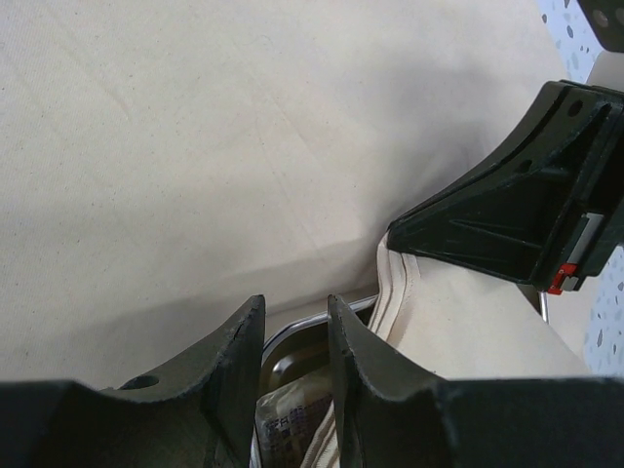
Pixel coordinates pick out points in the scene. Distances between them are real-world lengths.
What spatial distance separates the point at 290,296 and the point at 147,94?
0.118 meters

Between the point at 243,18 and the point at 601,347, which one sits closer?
the point at 243,18

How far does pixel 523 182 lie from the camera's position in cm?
18.8

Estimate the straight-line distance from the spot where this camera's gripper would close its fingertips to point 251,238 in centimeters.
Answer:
5.5

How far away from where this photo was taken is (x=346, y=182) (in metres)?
0.226

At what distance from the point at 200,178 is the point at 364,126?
0.109 m

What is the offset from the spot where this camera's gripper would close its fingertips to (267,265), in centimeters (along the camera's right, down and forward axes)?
(-1.8, -1.0, 4.7)

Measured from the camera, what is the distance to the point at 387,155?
246 millimetres

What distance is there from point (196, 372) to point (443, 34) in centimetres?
29.6

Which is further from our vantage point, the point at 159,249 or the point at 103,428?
the point at 159,249

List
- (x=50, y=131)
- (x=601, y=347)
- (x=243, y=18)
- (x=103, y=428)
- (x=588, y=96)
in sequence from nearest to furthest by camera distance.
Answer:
(x=103, y=428)
(x=50, y=131)
(x=588, y=96)
(x=243, y=18)
(x=601, y=347)

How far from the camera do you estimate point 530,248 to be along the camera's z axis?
19.9 centimetres

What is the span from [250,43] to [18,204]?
12.6cm

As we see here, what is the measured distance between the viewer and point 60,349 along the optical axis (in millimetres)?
145

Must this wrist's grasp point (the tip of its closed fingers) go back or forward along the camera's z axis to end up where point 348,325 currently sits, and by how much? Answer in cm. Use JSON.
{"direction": "back", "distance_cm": 4.1}

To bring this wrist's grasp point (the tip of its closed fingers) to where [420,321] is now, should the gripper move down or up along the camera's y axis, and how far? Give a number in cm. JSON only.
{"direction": "down", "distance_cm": 2.1}

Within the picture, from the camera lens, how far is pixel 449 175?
28.3cm

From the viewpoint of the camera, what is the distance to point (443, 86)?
28.1cm

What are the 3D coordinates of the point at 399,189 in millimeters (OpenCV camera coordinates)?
(54, -31, 252)

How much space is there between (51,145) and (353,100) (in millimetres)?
158

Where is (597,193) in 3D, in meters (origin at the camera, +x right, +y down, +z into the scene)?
(0.134, -0.021, 0.180)

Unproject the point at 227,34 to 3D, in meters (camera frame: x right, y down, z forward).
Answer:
(-0.044, -0.099, 0.184)

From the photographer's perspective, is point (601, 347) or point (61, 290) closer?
point (61, 290)

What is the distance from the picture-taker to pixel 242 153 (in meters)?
0.188

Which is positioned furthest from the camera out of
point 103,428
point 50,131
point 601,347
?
point 601,347

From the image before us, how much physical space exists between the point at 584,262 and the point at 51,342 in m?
0.239

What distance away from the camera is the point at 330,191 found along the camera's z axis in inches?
8.62
